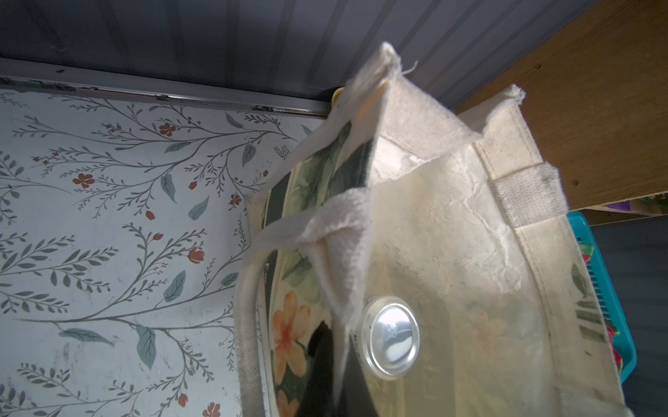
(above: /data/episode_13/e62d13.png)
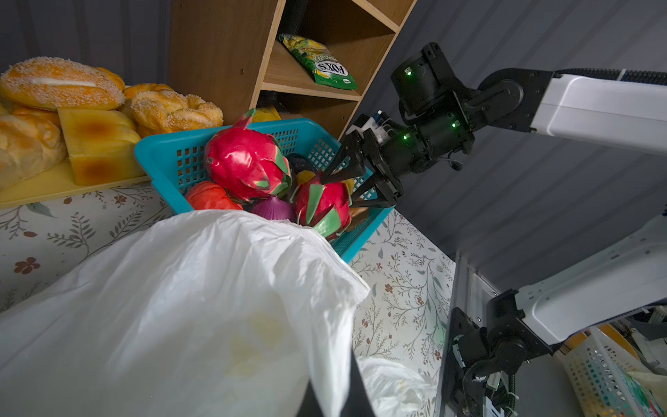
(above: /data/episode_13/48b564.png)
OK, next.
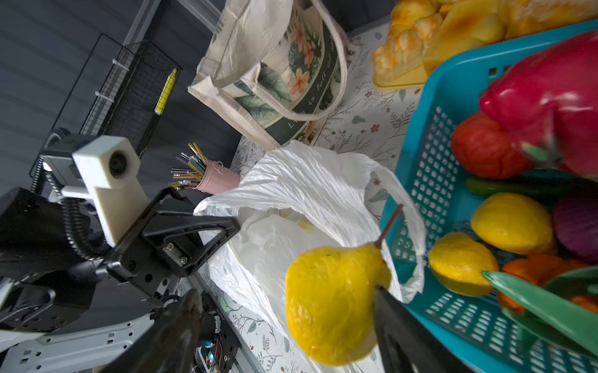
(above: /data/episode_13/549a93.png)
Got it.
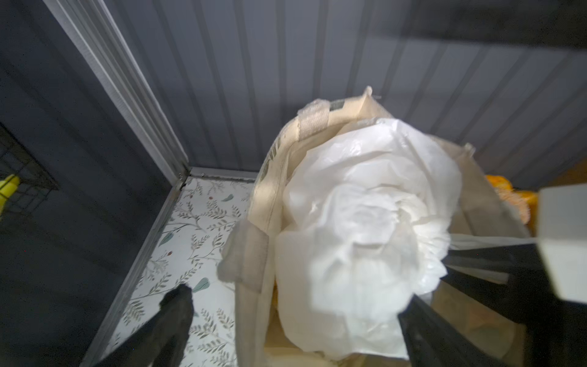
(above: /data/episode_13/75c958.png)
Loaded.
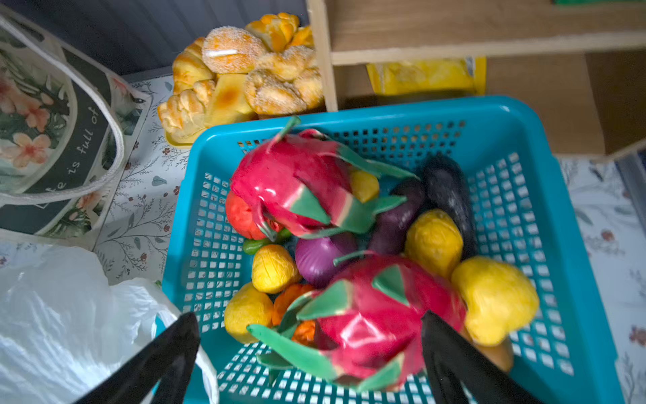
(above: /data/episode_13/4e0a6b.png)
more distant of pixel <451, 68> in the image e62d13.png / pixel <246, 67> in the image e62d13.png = pixel <451, 68> in the image e62d13.png
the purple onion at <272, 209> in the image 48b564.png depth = 340 millimetres
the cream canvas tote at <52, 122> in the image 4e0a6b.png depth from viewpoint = 269 millimetres
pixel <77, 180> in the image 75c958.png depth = 302 millimetres
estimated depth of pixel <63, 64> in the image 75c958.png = 274 millimetres
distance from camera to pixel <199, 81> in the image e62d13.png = 329 millimetres
